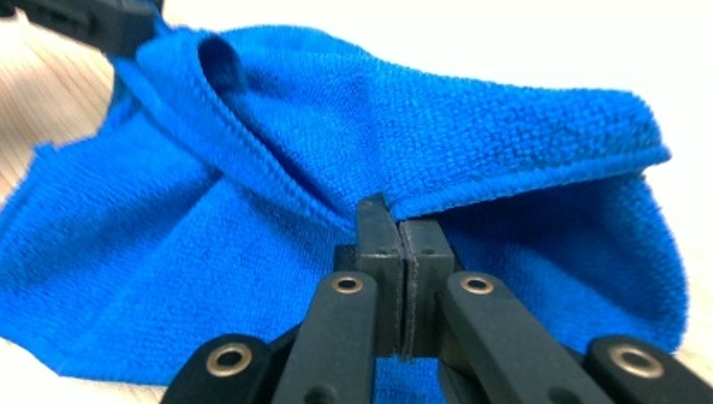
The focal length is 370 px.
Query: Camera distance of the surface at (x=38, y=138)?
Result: ~19.8 centimeters
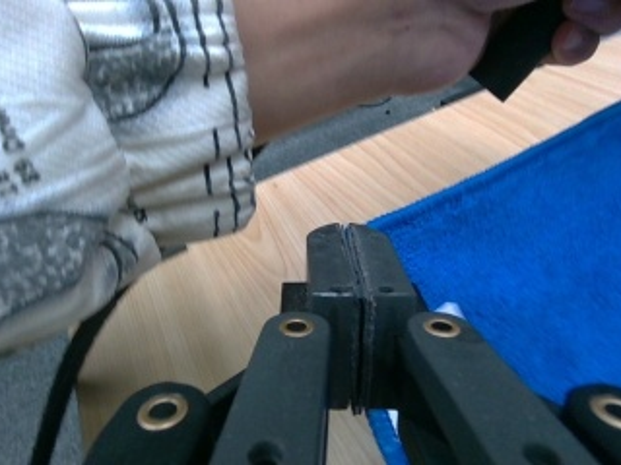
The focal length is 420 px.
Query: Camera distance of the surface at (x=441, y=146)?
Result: ~34.1 centimeters
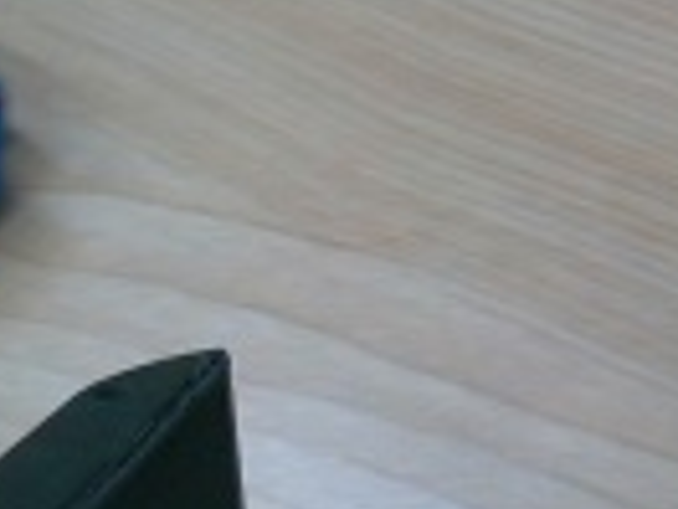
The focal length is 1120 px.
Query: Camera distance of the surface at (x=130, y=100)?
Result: ~19.5 centimeters
